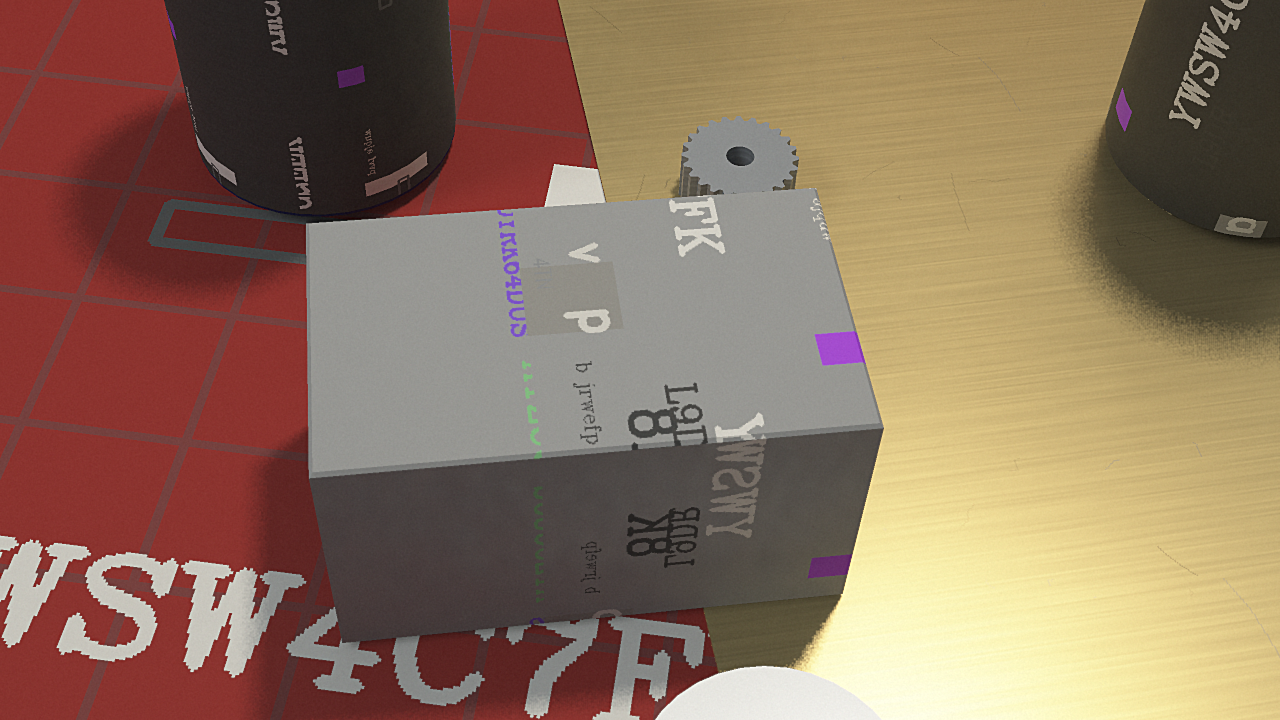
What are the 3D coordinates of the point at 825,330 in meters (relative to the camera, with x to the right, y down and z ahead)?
(0.040, -0.006, 0.357)

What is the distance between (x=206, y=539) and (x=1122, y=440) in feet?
0.750

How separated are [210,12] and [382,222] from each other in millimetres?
82

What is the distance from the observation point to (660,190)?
1.561 feet

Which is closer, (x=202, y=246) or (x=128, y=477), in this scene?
(x=128, y=477)

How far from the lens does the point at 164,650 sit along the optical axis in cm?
37.8

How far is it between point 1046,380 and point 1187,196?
0.072 m

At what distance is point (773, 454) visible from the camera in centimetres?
34.4

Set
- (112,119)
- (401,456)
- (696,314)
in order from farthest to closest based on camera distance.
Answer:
(112,119) > (696,314) > (401,456)

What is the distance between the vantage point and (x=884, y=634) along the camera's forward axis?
387mm

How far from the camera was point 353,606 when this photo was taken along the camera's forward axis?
14.48 inches

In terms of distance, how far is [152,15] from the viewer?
0.518 metres

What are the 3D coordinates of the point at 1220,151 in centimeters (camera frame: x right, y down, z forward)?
(15.5, -5.6, 44.6)

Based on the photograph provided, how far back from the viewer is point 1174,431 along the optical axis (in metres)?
0.428

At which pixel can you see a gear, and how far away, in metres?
(737, 159), 0.470 metres

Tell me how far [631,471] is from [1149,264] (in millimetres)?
195

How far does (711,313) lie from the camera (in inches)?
14.14

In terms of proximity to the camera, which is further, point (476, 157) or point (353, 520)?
point (476, 157)
